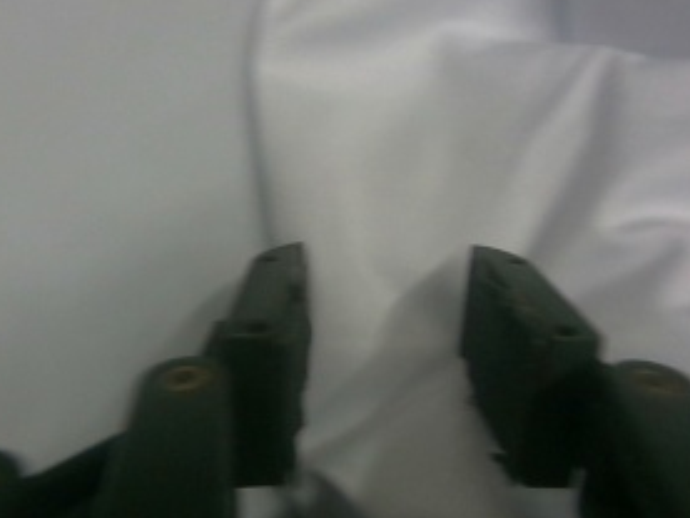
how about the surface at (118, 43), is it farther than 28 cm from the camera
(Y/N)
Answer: N
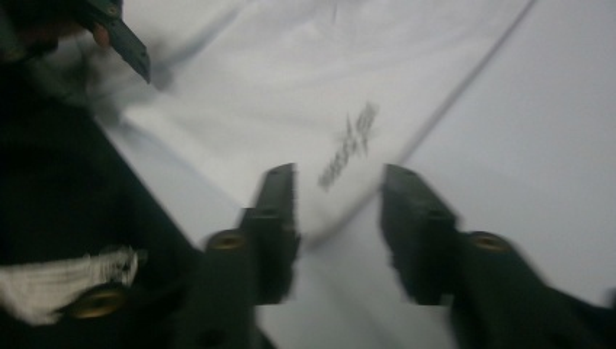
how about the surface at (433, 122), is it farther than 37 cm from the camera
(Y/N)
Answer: N
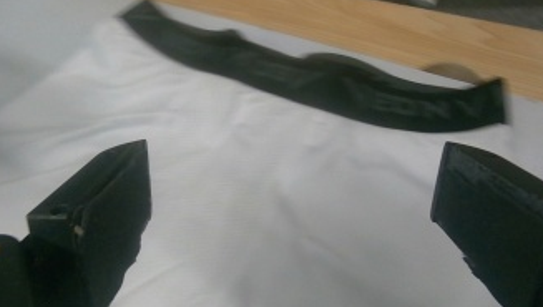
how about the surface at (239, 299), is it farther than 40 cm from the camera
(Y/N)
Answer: N
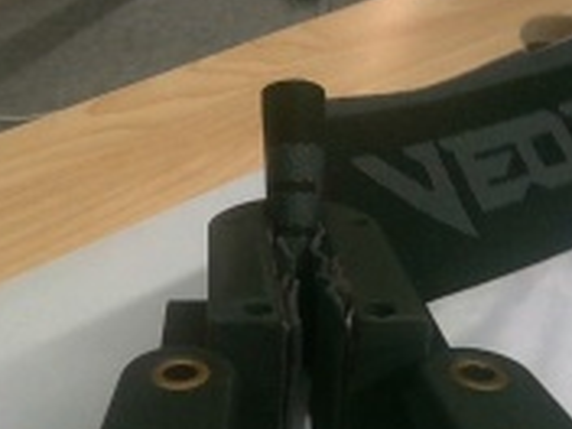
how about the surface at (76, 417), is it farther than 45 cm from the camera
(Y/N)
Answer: N
